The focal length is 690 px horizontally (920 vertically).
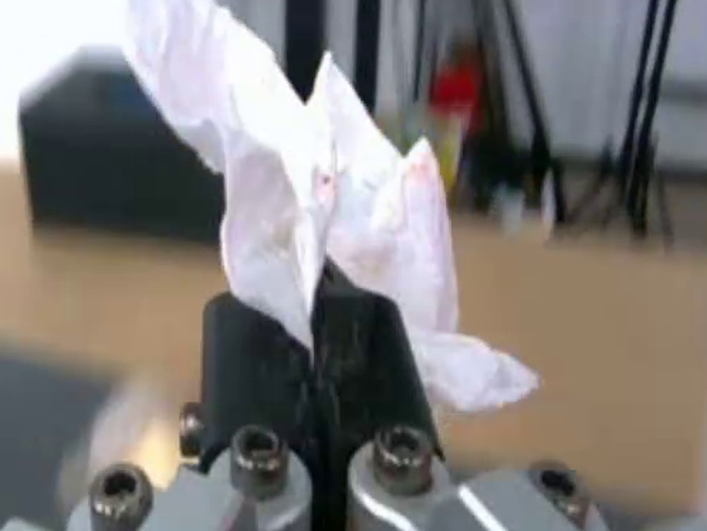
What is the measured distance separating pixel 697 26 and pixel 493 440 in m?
2.719

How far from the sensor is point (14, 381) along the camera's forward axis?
18.04 inches

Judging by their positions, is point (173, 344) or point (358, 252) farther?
point (173, 344)

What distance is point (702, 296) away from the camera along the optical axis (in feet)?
1.994

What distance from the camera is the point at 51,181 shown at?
58.9 centimetres

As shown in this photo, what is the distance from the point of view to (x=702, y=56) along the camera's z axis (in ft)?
9.326

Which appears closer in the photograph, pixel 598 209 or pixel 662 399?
pixel 662 399

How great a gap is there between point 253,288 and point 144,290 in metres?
0.457

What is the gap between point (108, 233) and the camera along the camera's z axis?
60.3 centimetres

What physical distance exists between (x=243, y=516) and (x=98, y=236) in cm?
57.2

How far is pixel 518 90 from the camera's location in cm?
294.1

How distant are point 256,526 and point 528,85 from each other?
2.514 m

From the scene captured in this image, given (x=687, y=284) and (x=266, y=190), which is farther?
(x=687, y=284)

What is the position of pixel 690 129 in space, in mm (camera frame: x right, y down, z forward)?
(1240, -381, 2863)

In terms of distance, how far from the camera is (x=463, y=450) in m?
0.445

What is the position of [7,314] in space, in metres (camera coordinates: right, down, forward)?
(-0.277, 0.030, 0.517)

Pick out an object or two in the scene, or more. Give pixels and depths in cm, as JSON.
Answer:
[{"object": "crumpled white tissue", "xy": [315, 176], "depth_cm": 13.3}]

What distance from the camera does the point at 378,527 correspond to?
92 mm
